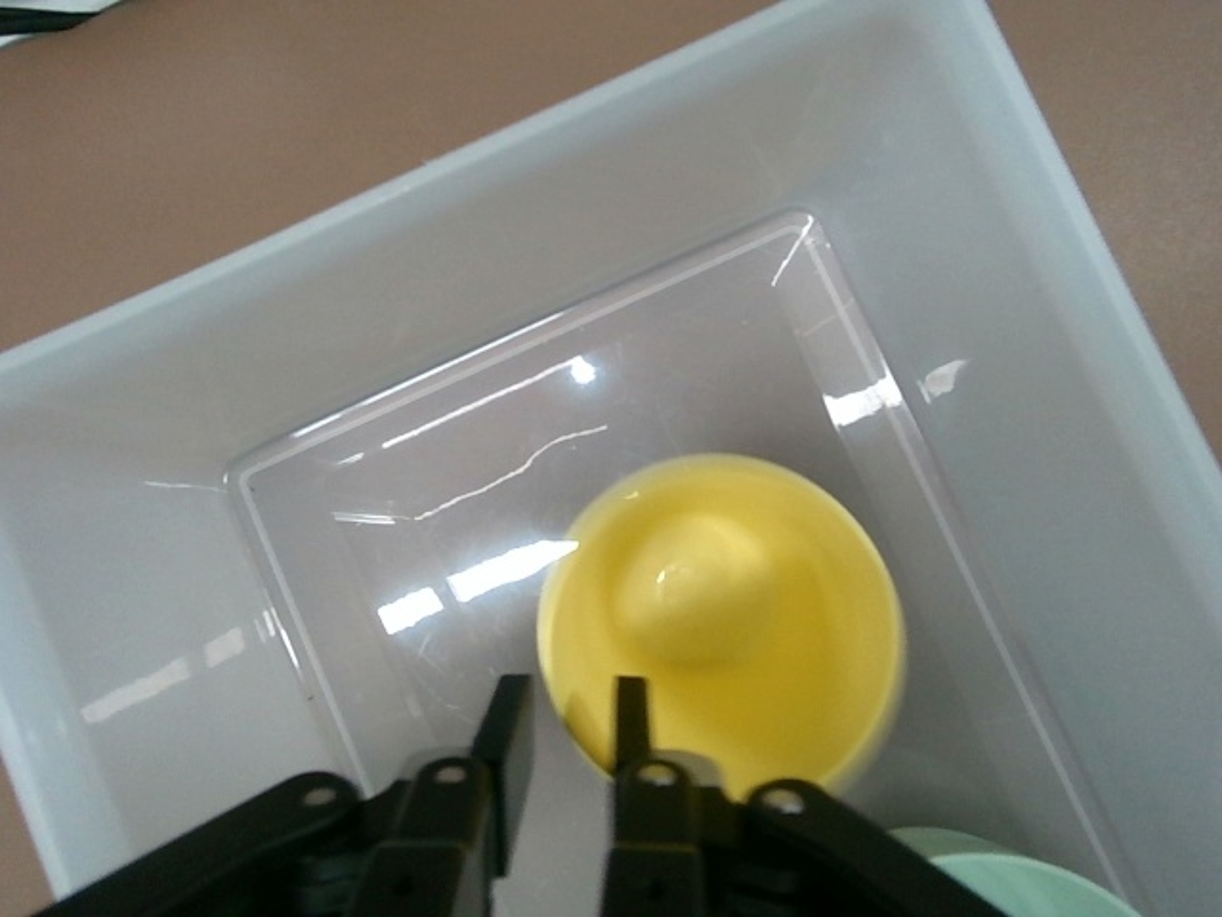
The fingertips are 3 inches off the table.
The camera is 10 inches above the table.
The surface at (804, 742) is 3 inches above the table.
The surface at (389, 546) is 0 inches above the table.
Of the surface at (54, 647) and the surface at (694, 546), the surface at (694, 546) is lower.
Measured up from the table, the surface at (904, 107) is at 3 inches.
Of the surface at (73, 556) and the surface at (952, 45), the surface at (952, 45) is higher.
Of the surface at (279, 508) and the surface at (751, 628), the surface at (751, 628) is higher.
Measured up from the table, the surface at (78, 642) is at 3 inches.
